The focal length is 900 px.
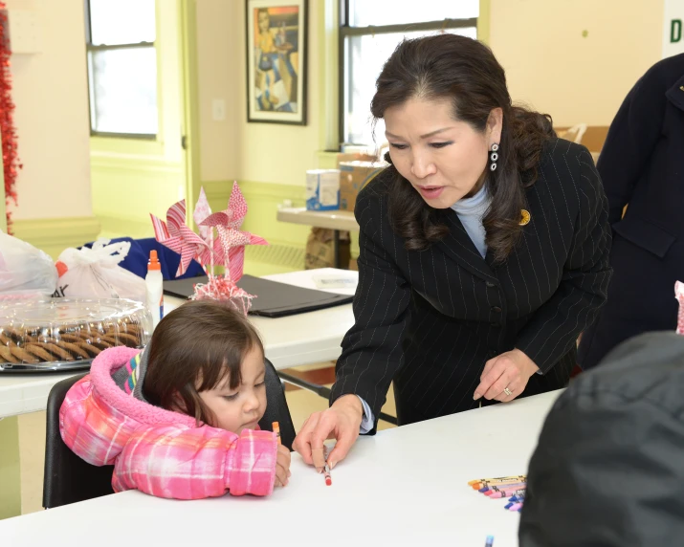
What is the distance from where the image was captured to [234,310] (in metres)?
1.61

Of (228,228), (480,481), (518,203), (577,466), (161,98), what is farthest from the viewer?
(161,98)

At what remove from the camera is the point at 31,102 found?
426cm

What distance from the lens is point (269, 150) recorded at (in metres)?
5.97

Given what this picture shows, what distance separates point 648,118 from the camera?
85.2 inches

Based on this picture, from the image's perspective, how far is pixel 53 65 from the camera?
4.29m

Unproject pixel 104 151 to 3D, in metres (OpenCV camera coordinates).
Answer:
(-1.93, -0.99, 7.33)

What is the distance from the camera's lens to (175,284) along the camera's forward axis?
106 inches

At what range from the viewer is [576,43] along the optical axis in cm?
410

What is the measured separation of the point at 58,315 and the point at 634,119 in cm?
142

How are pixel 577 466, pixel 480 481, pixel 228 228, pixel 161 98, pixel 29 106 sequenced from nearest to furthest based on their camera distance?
pixel 577 466
pixel 480 481
pixel 228 228
pixel 29 106
pixel 161 98

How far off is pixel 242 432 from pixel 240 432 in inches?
4.2

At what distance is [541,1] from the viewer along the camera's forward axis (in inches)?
166

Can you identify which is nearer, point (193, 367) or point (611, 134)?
point (193, 367)

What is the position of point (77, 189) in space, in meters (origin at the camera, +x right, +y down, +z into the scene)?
(-1.30, -0.41, 4.45)

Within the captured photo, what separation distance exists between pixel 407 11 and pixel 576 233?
379 centimetres

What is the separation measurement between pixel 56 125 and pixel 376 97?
3253 mm

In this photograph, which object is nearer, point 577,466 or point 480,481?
point 577,466

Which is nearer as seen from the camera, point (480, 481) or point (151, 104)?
point (480, 481)

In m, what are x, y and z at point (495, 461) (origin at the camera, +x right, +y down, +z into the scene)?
(0.24, 0.29, 1.40)

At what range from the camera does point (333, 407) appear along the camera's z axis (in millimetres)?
1449

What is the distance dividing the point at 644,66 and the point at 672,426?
3.78m

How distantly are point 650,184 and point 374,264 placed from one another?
2.91 feet
